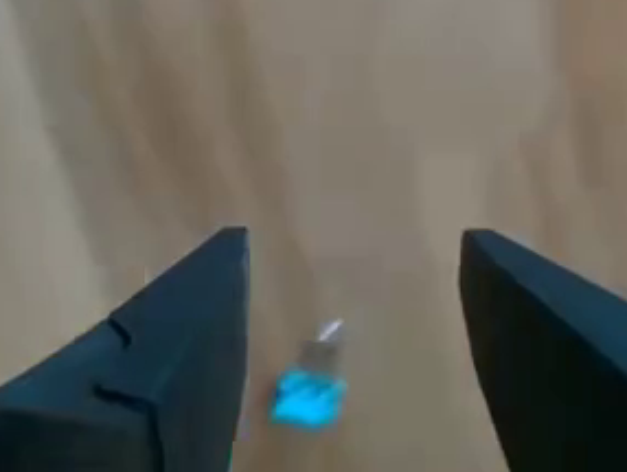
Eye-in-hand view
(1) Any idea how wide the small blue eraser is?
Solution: About 1.6 centimeters.
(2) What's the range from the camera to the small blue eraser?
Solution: About 19.5 centimeters.
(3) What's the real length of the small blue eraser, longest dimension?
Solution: About 3.0 centimeters.
